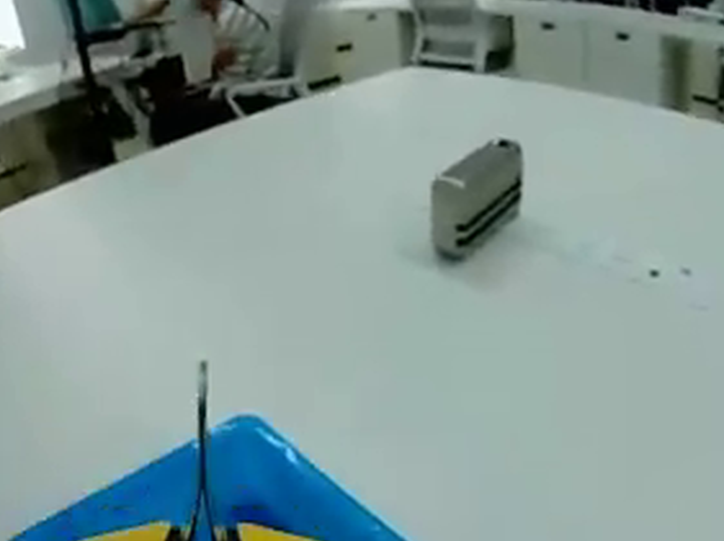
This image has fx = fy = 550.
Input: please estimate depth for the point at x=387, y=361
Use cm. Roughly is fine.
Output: 33 cm
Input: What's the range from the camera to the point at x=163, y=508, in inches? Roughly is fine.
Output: 8 in
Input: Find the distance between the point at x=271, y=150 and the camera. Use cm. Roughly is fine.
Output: 70 cm
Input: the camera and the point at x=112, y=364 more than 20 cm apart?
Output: yes
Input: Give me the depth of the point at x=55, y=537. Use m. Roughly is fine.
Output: 0.17 m
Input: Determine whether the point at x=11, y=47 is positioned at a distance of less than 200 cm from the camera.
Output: no
